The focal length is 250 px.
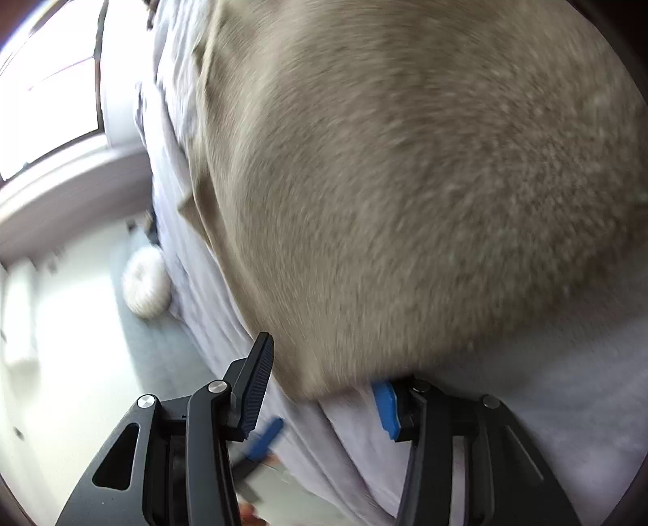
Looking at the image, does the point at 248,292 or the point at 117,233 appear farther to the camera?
the point at 117,233

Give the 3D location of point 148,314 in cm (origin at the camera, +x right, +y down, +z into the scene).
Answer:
(-87.1, 19.0, 107.7)

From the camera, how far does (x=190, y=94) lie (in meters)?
0.186

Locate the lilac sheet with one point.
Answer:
(546, 384)

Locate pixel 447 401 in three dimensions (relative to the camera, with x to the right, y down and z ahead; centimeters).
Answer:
(4.2, 3.9, 6.6)

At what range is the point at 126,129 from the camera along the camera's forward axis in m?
1.088

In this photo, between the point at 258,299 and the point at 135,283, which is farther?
the point at 135,283

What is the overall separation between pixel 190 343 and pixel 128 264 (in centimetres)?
69.1

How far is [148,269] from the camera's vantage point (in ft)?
3.500

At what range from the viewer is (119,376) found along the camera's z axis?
99.9 centimetres

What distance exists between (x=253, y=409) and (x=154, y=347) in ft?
4.284

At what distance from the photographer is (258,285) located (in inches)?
5.34

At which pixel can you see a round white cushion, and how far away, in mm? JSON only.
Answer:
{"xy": [146, 283], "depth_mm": 1051}

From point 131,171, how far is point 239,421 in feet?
6.503

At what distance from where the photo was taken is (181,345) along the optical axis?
1.084 m

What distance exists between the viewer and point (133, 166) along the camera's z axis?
4.245 ft

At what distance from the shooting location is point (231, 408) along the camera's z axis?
7.2cm

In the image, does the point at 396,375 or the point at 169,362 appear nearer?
the point at 396,375

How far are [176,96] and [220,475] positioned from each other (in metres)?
0.374
